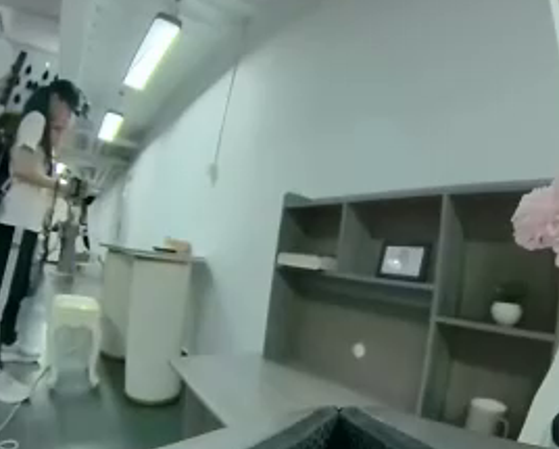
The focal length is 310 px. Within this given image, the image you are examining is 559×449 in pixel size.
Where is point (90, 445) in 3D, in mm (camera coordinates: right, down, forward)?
(-767, 832, 990)

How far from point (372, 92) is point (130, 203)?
13.465 feet

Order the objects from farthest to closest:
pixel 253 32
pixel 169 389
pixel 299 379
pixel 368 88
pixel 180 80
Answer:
pixel 180 80 > pixel 253 32 > pixel 169 389 > pixel 368 88 > pixel 299 379

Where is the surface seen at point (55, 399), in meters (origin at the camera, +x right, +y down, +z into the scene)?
(-1.111, 0.807, 1.256)

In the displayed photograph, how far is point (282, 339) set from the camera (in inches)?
43.66

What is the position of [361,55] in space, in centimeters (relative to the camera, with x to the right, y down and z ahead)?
(31.1, -68.4, 116.6)

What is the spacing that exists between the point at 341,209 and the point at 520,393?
0.706m

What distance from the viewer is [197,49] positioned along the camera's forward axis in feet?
9.330

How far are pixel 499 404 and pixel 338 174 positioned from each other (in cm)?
88.7

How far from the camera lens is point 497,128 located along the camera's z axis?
0.679 metres

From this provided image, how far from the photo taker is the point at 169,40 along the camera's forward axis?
2209mm

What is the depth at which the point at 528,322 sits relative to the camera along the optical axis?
51.4 centimetres

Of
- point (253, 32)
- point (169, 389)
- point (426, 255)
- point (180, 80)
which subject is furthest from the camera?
point (180, 80)

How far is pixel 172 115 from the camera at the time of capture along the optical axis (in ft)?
11.434

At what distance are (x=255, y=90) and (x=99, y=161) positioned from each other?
379.1cm

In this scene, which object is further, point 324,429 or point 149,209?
point 149,209

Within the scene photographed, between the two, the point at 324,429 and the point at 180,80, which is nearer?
the point at 324,429

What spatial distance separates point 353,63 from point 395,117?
15.25 inches

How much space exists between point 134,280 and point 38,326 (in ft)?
5.242

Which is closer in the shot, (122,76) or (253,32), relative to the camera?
(253,32)

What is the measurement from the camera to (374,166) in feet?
3.292

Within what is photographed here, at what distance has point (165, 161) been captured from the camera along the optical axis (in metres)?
3.254

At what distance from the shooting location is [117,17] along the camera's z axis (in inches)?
96.80
